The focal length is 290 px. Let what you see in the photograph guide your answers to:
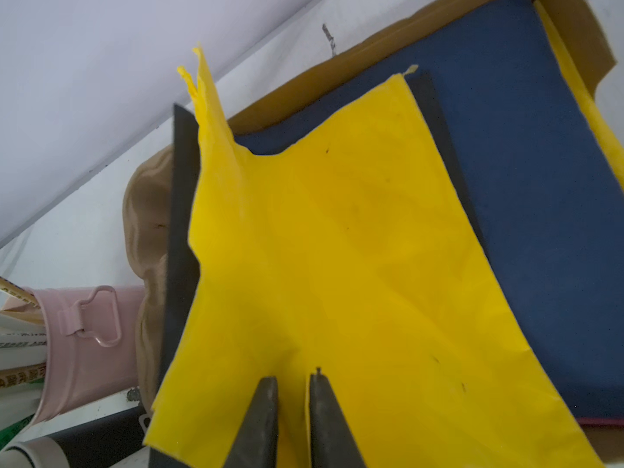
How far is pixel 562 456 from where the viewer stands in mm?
133

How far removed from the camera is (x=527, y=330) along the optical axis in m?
0.150

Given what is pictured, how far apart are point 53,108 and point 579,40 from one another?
1.486 ft

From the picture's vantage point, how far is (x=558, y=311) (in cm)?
14.6

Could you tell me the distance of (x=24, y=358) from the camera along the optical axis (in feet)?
0.537

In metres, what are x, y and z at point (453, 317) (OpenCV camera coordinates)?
(0.073, 0.040, 0.159)

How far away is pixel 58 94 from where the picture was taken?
291mm

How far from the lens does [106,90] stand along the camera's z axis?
0.305 metres

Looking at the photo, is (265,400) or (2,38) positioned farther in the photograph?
(2,38)

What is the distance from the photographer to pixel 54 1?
21.7cm

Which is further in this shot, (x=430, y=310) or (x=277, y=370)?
(x=430, y=310)

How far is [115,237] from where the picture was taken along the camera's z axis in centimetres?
34.8

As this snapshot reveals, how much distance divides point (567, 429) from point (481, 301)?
0.055 meters

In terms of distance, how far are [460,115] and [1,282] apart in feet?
0.999

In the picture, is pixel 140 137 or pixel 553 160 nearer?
pixel 553 160

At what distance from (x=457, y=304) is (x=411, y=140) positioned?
8.8cm

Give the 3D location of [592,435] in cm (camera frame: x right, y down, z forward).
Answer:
(11.8, 7.9, 13.6)

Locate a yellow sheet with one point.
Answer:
(328, 265)
